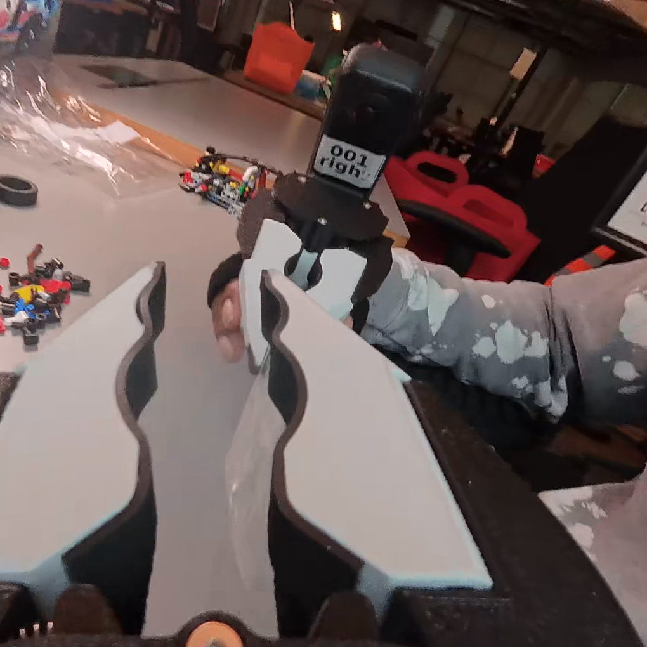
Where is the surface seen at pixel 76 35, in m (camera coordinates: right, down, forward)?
(-1.783, -2.068, 3.374)

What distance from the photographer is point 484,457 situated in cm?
8.6

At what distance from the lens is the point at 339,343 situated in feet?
0.349

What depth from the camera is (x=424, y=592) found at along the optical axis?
2.58 inches

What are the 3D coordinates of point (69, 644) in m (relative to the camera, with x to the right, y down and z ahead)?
(-0.026, 0.033, 0.048)

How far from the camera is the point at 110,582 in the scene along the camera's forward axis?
6.7 centimetres

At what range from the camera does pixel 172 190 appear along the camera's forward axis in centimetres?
65.5

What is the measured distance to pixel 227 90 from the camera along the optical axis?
5.218ft

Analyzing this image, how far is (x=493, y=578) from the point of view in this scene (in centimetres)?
6.8

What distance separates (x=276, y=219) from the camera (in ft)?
0.974

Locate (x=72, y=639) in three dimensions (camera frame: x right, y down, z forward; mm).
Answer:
(-26, 33, 48)

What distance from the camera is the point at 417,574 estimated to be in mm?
67
